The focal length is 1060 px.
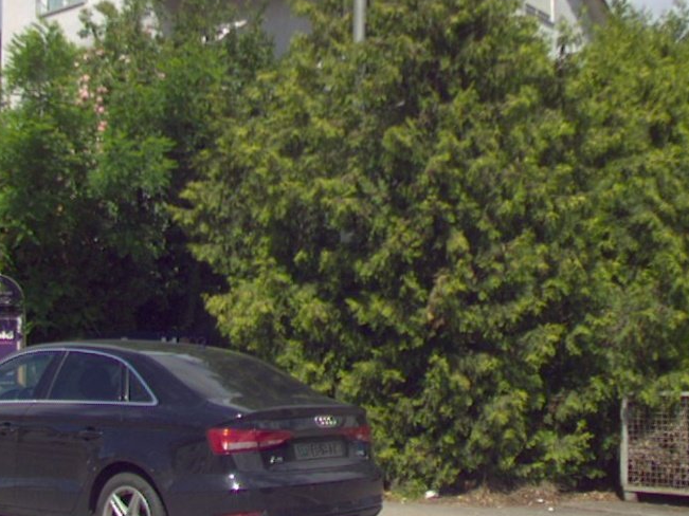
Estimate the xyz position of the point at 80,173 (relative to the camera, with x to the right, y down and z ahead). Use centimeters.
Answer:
(-432, -134, 1697)

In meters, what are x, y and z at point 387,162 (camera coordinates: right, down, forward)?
(0.36, -0.80, 9.19)

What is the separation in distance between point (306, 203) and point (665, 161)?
393 centimetres

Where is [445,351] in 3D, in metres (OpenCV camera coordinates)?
(0.86, 0.79, 9.30)

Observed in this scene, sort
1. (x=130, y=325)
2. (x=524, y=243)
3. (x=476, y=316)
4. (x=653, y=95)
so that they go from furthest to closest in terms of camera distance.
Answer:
(x=130, y=325) → (x=653, y=95) → (x=524, y=243) → (x=476, y=316)

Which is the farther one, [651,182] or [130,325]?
[130,325]

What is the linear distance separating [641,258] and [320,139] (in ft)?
12.4

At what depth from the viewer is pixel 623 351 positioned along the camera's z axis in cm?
1009

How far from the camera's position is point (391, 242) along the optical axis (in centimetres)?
900

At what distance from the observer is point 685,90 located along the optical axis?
12.1 m

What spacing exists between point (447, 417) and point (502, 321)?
3.04 ft

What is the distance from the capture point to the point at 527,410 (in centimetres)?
899

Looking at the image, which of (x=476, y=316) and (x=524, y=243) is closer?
(x=476, y=316)

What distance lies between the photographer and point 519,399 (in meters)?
9.56

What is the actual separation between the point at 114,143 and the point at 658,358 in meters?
9.53

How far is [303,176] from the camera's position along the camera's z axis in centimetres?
1001

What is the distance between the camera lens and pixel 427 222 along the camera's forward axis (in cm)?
886

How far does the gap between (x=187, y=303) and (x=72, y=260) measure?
4.20 meters

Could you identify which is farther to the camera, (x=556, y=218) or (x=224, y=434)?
(x=556, y=218)

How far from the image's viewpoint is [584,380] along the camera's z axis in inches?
392

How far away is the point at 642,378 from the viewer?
950cm

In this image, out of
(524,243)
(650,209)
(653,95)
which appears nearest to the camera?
(524,243)

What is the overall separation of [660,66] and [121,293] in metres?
8.90
